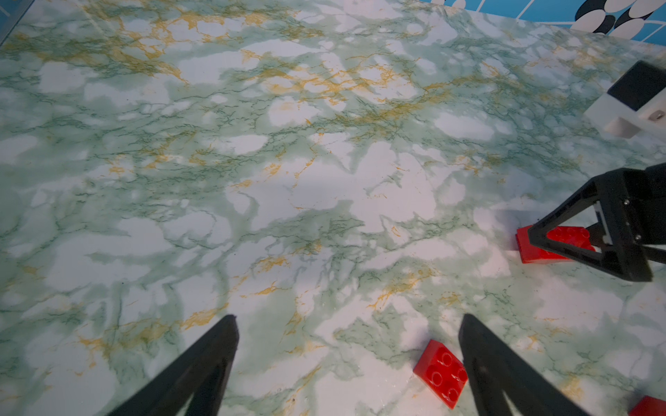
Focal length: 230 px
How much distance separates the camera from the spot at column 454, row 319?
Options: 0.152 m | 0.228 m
0.228 m
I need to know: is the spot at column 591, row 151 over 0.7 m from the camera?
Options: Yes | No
No
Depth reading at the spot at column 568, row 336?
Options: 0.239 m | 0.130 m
0.239 m
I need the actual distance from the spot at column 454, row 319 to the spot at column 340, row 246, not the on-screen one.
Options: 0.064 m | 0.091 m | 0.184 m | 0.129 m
0.129 m
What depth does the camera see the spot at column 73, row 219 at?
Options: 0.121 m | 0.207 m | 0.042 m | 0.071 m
0.207 m
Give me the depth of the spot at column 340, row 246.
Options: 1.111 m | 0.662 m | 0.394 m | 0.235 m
0.235 m
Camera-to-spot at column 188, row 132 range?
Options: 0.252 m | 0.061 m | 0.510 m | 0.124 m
0.252 m
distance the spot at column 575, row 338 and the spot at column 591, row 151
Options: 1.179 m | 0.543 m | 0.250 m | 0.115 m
0.250 m
